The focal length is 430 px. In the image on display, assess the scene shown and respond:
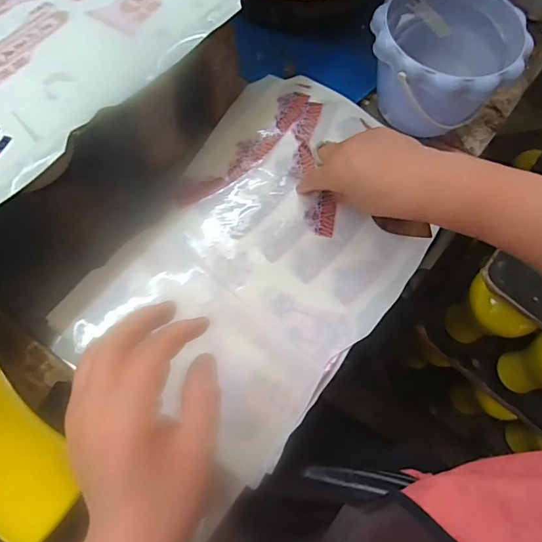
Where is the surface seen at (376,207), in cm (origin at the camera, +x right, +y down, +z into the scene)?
(9.8, -5.9, 39.9)

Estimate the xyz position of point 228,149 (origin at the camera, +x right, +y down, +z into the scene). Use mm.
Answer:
(-50, -142, 513)

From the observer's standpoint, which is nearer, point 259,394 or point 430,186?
point 430,186

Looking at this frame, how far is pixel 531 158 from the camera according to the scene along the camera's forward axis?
3.389 feet

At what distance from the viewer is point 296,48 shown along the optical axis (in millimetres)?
588

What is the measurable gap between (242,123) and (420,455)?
83.7cm

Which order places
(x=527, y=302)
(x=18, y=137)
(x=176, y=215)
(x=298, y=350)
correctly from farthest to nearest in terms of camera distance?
1. (x=527, y=302)
2. (x=176, y=215)
3. (x=298, y=350)
4. (x=18, y=137)

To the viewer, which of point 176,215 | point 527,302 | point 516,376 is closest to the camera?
point 176,215

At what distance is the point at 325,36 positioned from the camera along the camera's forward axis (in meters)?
0.607

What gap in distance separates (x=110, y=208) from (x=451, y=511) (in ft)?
1.375

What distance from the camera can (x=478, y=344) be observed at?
2.525ft

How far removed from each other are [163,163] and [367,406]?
818 millimetres

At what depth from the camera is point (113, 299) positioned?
435 mm

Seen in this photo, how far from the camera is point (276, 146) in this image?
0.513 meters

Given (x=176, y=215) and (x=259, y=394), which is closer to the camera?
(x=259, y=394)

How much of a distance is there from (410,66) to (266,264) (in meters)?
0.243

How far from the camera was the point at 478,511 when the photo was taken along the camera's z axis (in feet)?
0.784

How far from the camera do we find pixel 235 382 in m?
0.406

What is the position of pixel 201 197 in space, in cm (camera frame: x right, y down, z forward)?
(-7.8, -8.2, 49.0)

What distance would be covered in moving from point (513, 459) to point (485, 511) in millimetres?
57

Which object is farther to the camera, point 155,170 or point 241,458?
point 155,170

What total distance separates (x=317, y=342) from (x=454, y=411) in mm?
679

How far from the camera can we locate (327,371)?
41.6 cm
